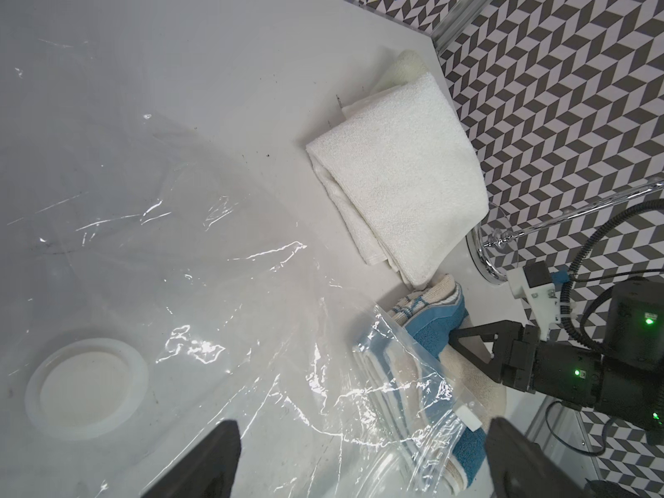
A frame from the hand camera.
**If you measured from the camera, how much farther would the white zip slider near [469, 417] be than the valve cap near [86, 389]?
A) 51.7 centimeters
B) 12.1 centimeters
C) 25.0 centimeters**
B) 12.1 centimeters

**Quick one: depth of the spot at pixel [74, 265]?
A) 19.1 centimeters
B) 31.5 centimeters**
A) 19.1 centimeters

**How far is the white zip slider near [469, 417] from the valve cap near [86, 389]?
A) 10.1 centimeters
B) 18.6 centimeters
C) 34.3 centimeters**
C) 34.3 centimeters

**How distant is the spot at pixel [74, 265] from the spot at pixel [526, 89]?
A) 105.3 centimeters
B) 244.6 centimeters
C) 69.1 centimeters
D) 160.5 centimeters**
C) 69.1 centimeters

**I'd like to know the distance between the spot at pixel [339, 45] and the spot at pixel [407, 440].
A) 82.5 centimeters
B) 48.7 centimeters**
B) 48.7 centimeters

